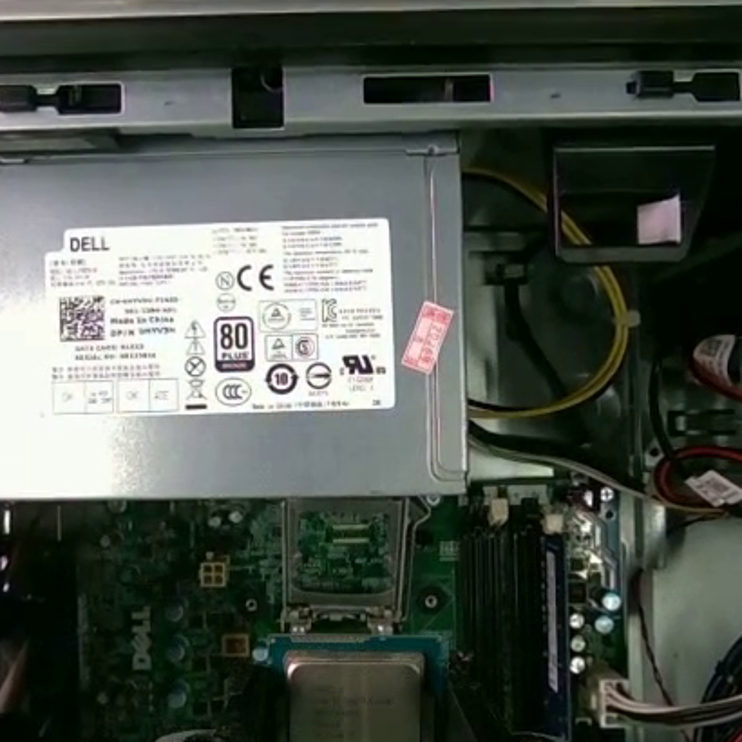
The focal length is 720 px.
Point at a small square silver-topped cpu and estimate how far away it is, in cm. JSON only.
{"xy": [353, 701], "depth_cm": 15.0}
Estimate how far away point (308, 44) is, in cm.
14.7
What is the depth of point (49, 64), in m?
0.15
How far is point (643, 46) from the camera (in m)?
0.15
